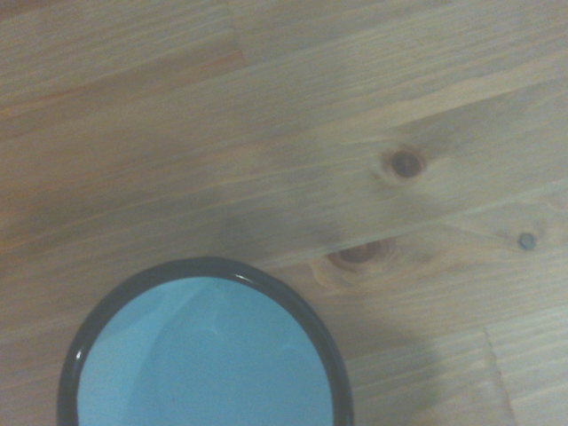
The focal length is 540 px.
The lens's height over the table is 24.5 centimetres.
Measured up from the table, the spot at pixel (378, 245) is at 0.0 centimetres.
